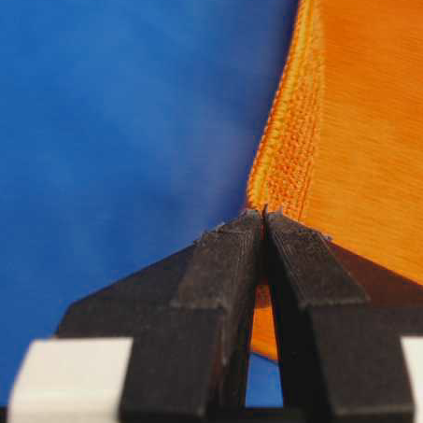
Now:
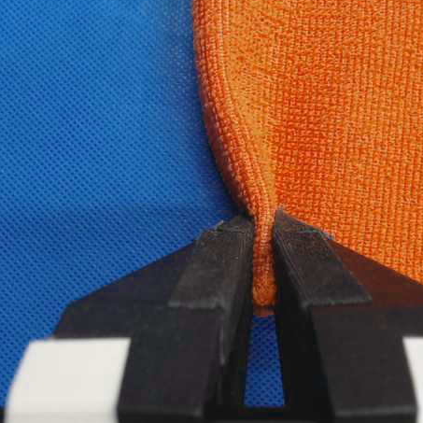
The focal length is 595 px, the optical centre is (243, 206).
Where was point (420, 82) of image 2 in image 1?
out of view
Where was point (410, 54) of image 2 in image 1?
out of view
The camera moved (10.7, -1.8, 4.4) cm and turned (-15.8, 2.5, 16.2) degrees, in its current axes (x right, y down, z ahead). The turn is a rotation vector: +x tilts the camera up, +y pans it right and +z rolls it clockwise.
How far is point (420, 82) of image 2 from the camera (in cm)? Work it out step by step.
Same point in image 1: out of view, so can't triangulate
Depth by eye ≈ 16.9 cm
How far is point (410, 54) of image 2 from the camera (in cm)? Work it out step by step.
Same point in image 1: out of view, so can't triangulate
Depth by eye ≈ 17.0 cm
